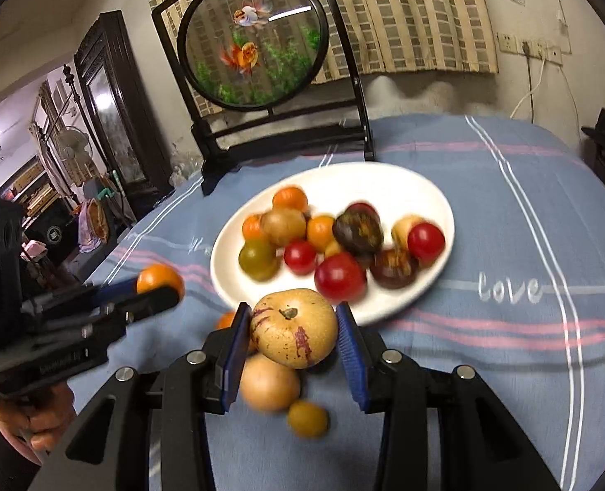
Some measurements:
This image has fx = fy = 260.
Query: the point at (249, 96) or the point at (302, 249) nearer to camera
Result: The point at (302, 249)
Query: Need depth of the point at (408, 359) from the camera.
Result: 7 cm
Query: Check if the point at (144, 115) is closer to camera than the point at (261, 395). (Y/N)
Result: N
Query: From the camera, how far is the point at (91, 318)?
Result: 9 cm
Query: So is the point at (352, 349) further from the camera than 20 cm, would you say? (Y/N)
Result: N
